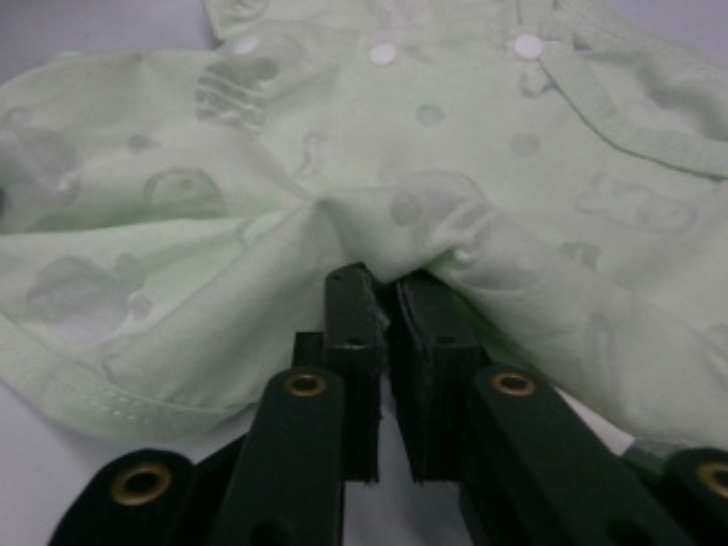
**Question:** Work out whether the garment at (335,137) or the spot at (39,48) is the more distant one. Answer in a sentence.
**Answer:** Of the pair the garment at (335,137) and the spot at (39,48), the one farther out is the spot at (39,48).

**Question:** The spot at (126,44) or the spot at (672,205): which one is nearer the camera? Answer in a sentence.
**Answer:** Looking at the spot at (126,44) and the spot at (672,205), what sits nearer the lens is the spot at (672,205).

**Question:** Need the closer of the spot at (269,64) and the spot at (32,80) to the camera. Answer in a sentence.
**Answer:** Looking at the spot at (269,64) and the spot at (32,80), the camera sits closer to the spot at (32,80).

